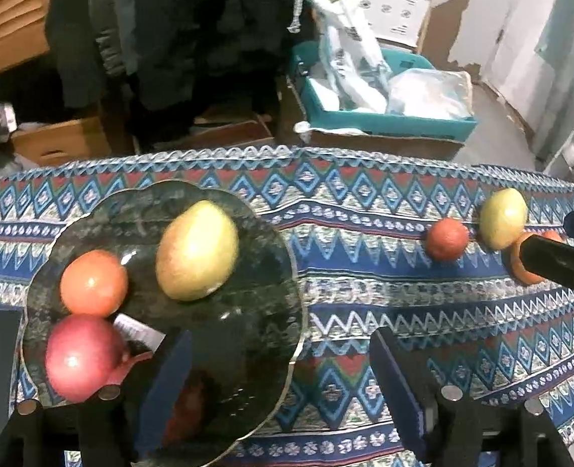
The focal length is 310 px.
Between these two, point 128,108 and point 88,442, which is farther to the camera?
point 128,108

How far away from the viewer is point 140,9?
338 mm

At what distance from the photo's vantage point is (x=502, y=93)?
4.540 ft

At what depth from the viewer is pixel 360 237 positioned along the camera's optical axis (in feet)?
0.97

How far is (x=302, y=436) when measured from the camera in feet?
0.63

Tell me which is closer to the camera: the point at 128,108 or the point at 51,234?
the point at 51,234

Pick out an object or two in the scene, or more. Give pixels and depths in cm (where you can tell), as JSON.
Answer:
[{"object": "red apple", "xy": [84, 359], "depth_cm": 16.0}, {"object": "dark glass plate", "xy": [241, 313]}, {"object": "teal crate", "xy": [387, 109]}, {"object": "yellow-green mango", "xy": [197, 250], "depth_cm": 21.9}, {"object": "patterned tablecloth", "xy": [331, 303], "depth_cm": 24.6}, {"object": "small red-orange fruit", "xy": [447, 238], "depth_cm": 28.1}]

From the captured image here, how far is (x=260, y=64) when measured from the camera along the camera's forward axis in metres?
0.53

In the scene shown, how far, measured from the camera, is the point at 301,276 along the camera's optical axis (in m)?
0.26

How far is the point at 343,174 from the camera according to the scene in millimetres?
337

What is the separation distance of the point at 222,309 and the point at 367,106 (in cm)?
44.4

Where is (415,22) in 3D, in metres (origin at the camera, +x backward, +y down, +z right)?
(-0.585, -0.525, 0.321)

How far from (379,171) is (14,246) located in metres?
0.45

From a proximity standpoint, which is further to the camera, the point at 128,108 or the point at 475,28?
the point at 475,28

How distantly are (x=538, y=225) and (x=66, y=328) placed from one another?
592 mm

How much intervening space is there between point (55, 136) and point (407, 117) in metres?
0.82

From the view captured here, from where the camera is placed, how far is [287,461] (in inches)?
7.24

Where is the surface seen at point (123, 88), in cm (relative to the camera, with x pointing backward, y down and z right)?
(-49.4, -28.8, -31.5)
